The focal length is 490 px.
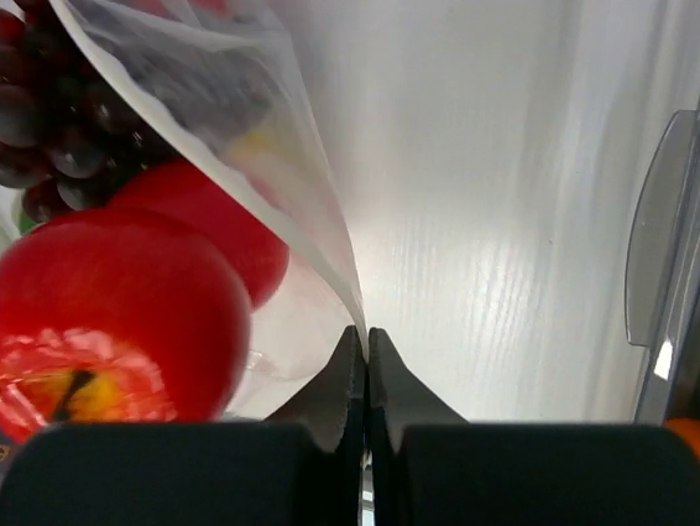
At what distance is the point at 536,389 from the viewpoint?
303 millimetres

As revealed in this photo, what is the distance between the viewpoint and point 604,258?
26.7 centimetres

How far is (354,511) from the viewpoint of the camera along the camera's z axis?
0.06 m

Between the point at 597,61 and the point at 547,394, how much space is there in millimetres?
196

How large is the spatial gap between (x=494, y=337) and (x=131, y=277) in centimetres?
23.3

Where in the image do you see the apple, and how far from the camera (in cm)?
(102, 326), 11.7 cm

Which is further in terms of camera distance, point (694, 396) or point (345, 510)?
point (694, 396)

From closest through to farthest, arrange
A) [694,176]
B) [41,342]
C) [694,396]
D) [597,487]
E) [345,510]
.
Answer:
[597,487]
[345,510]
[41,342]
[694,176]
[694,396]

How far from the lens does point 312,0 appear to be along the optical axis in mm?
273

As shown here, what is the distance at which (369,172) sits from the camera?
0.29 meters

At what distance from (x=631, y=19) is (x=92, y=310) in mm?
262

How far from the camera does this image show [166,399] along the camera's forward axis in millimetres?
123

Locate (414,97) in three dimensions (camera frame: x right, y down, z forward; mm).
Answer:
(37, -93, 272)

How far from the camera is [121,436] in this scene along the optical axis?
0.114ft

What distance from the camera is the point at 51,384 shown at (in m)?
0.12

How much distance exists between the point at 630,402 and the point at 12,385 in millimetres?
310

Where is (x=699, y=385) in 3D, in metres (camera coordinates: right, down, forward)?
(0.187, 0.066, 0.247)

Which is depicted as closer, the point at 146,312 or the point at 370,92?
the point at 146,312
